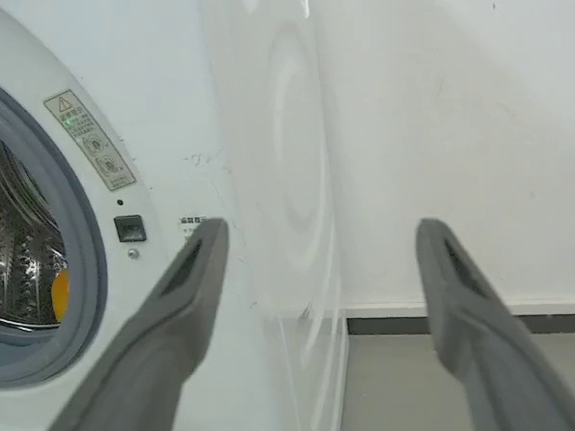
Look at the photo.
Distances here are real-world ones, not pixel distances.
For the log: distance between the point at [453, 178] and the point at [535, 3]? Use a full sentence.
The distance of the point at [453, 178] from the point at [535, 3] is about 29.8 centimeters.

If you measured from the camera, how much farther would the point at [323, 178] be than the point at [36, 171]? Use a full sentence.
The depth offset of the point at [323, 178] relative to the point at [36, 171] is 37.7 centimeters.

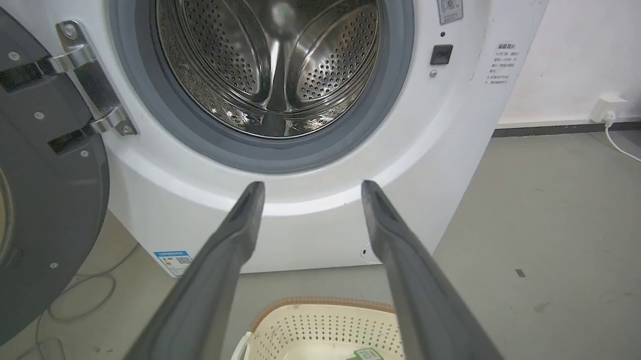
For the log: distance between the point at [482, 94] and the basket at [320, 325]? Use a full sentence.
The distance of the point at [482, 94] from the basket at [320, 325] is about 44.2 centimeters.

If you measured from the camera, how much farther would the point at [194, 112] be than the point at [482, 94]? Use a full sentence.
The depth offset of the point at [194, 112] relative to the point at [482, 94] is 8.6 centimeters.

